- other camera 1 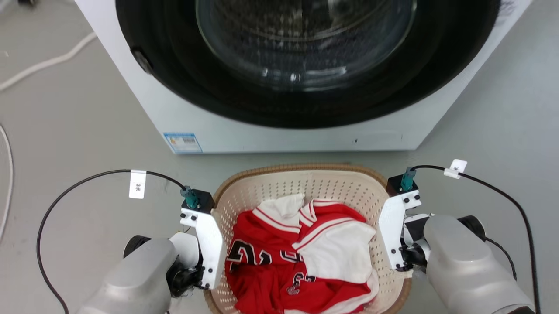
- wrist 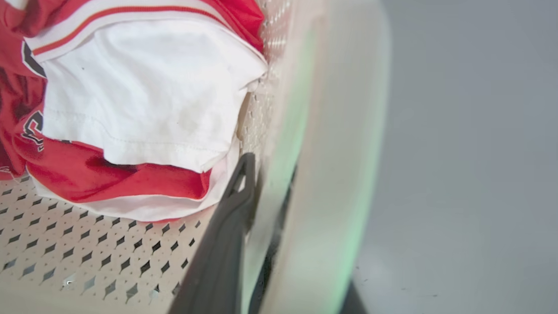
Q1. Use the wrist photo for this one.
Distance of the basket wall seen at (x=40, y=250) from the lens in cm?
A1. 15.2 cm

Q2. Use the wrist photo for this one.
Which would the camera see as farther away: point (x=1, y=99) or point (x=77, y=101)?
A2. point (x=1, y=99)

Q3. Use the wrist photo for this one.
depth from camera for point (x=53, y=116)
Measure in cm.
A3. 14.8 cm

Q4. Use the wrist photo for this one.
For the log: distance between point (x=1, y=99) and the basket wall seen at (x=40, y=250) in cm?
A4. 12.7 cm

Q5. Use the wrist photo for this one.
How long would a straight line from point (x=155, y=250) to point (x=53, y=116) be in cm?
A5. 11.2 cm

